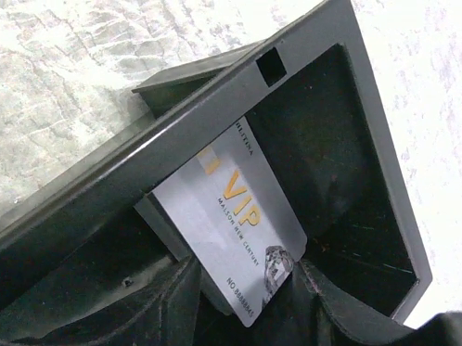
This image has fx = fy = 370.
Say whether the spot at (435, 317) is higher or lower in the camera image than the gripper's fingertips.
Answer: In the camera image, the spot at (435, 317) appears lower than the gripper's fingertips.
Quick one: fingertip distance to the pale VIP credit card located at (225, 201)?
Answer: The pale VIP credit card located at (225, 201) lies roughly 1.1 in from the fingertips.
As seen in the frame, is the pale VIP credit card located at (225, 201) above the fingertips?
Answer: Yes.
